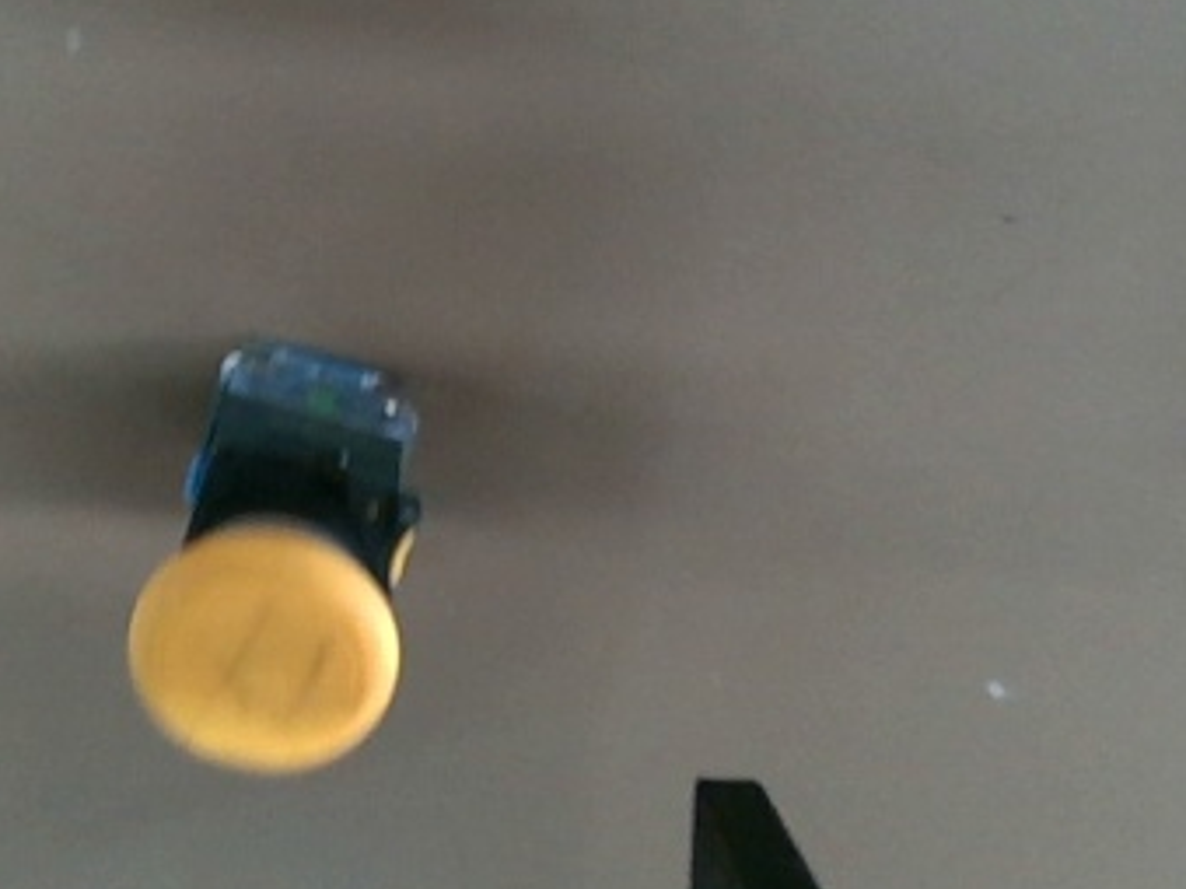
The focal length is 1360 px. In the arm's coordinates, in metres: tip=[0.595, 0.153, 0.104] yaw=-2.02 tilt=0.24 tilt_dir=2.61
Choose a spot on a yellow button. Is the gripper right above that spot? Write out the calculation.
Yellow button: at (267, 649)
Going straight down, the gripper lands at: (322, 671)
Gap right in the picture: about -0.008 m
Gap up in the picture: about 0.004 m
Picture right, in the arm's axes = (cos(yaw), sin(yaw)) = (cos(-2.02), sin(-2.02)) = (-0.434, -0.901)
Picture up, in the arm's axes = (-sin(yaw), cos(yaw)) = (0.901, -0.434)
Move = gap right * picture right + gap up * picture up = -0.008 * (-0.434, -0.901) + 0.004 * (0.901, -0.434) = (0.007, 0.005) m
New position = tip + move = (0.595, 0.153) + (0.007, 0.005) = (0.602, 0.158) m
Length of the move = sqrt(0.007^2 + 0.005^2) = 0.009 m
Lined up (within 0.02 m)? 0.009 < 0.02, so yes
